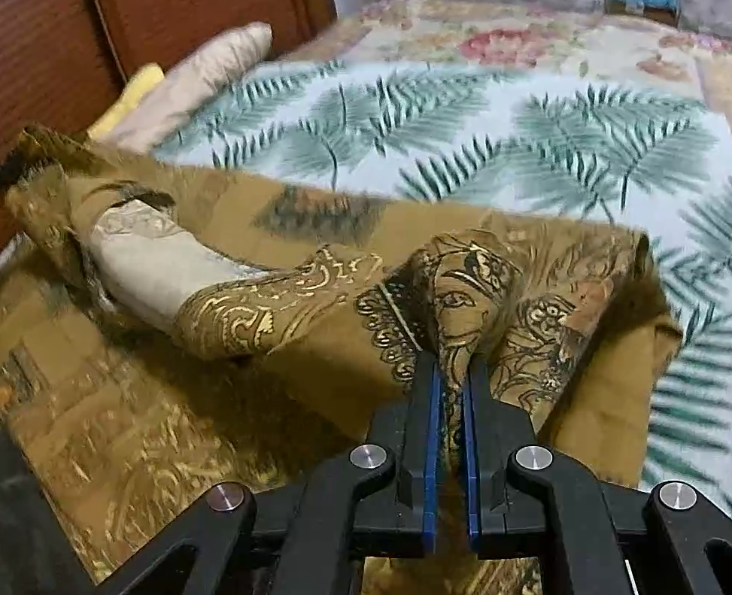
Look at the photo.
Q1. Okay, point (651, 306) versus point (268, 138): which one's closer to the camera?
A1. Point (651, 306).

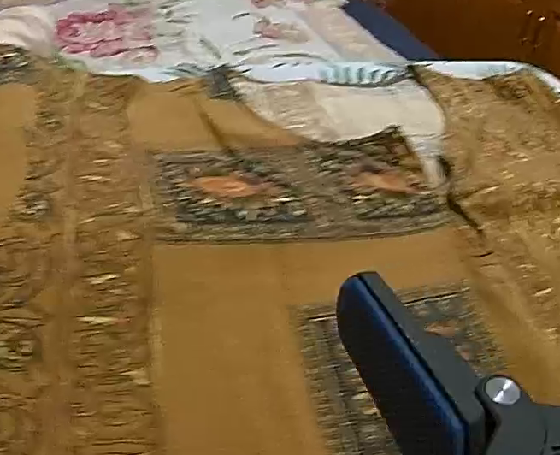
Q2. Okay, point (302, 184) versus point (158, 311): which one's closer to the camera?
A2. Point (158, 311).

